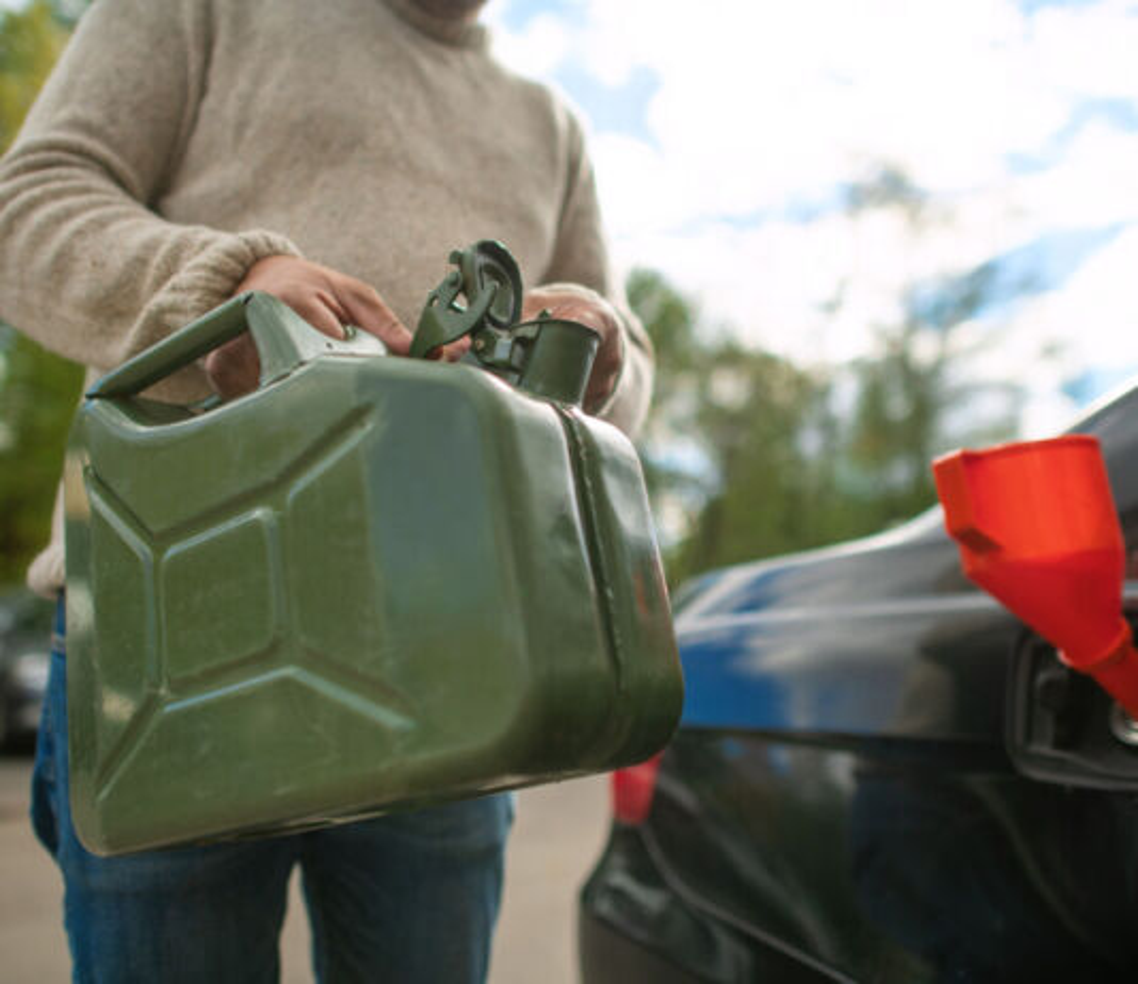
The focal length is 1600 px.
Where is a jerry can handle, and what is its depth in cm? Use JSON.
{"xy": [224, 326], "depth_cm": 97.9}
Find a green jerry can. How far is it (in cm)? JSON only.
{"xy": [354, 578], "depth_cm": 87.4}
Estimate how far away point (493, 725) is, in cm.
83.5
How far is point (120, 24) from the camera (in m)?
1.184
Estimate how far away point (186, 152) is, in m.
1.215
